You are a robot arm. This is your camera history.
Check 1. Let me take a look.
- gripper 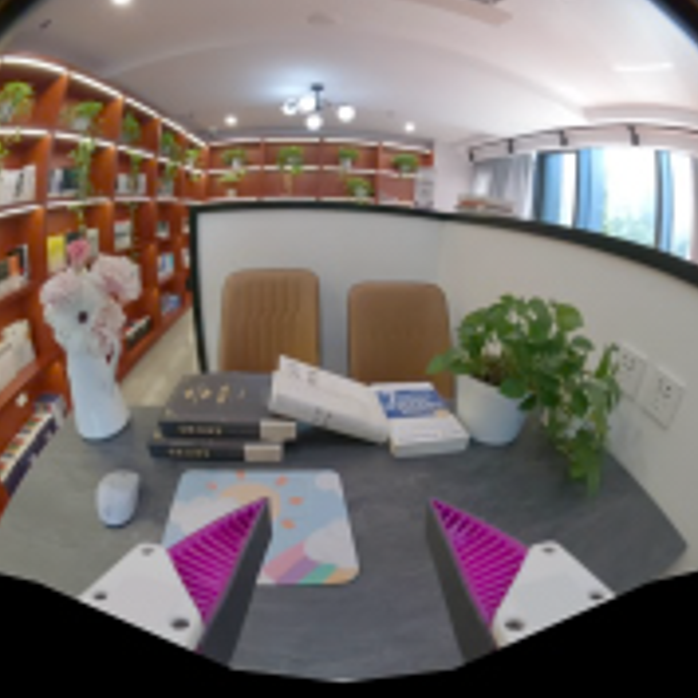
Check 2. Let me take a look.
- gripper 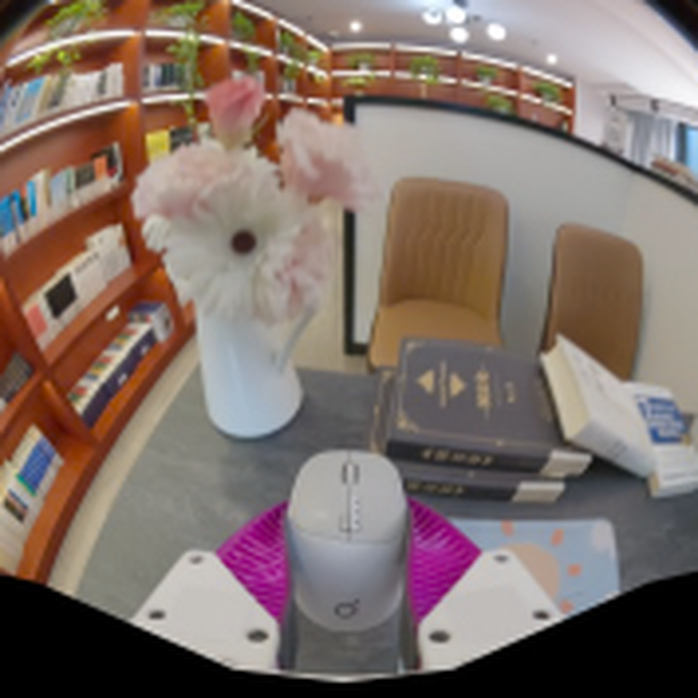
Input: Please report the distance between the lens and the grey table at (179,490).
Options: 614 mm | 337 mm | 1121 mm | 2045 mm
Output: 337 mm
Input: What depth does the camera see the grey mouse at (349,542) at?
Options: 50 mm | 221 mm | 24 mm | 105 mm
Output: 105 mm
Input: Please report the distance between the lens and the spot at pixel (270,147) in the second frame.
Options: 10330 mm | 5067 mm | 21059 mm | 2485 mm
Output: 2485 mm
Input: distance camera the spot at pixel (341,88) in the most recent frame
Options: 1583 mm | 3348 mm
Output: 3348 mm
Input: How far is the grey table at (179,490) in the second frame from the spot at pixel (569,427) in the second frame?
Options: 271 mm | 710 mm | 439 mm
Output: 439 mm
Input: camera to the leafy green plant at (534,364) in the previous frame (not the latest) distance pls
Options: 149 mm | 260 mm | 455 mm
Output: 455 mm
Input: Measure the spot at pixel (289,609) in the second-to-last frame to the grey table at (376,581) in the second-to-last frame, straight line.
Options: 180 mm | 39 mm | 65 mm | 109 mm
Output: 109 mm
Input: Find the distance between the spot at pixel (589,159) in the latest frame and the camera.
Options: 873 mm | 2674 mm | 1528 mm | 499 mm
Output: 873 mm
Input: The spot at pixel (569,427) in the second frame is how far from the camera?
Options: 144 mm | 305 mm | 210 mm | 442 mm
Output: 305 mm
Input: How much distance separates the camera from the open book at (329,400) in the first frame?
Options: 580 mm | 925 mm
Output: 580 mm
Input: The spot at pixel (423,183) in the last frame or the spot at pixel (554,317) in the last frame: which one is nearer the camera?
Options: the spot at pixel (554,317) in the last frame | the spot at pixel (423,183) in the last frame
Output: the spot at pixel (554,317) in the last frame
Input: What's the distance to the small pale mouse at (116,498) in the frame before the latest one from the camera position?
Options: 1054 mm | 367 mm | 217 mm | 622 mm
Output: 367 mm
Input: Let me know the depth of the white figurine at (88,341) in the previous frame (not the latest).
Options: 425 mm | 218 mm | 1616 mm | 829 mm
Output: 425 mm
